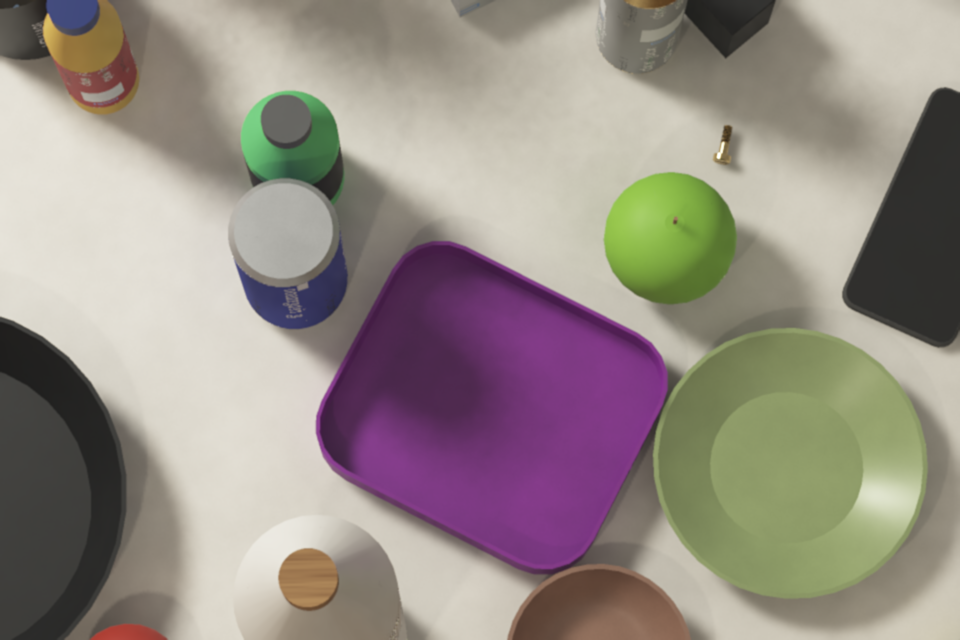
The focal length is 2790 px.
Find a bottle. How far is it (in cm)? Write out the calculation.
Pixel: (293, 142)
Edges: (241, 131), (341, 153)
Apparent size = √((341 − 241)² + (153 − 131)²) = 102 px
Real size ≈ 6.2 cm
Depth = focal length × real size ÷ apparent size = 2790 × 6.2 ÷ 102 = 169.6 cm
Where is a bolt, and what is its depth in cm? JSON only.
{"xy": [724, 147], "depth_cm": 176.8}
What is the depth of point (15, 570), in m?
1.710
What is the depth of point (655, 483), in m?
1.728
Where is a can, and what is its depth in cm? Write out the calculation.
Pixel: (289, 253)
Edges: (238, 270), (340, 237)
Apparent size = √((340 − 238)² + (270 − 237)²) = 107 px
Real size ≈ 6.3 cm
Depth = focal length × real size ÷ apparent size = 2790 × 6.3 ÷ 107 = 164.3 cm
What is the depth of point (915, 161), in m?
1.767
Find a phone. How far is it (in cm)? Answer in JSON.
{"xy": [917, 235], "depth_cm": 175.6}
